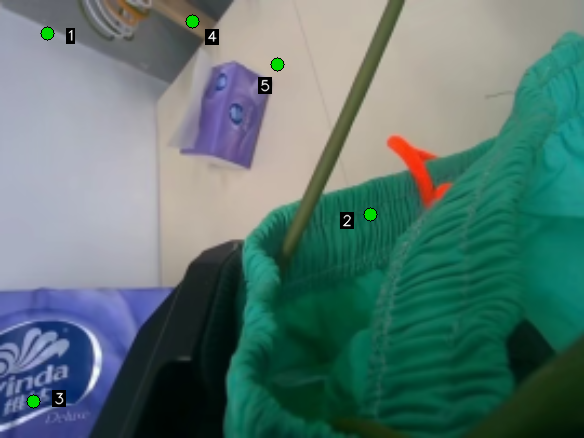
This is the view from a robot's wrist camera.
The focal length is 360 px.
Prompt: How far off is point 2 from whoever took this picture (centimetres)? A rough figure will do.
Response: 11

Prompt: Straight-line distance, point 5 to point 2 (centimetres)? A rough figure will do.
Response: 41

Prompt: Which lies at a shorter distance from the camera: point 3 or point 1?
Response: point 3

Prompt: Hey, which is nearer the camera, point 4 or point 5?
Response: point 5

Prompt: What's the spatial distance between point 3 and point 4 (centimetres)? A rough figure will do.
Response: 62

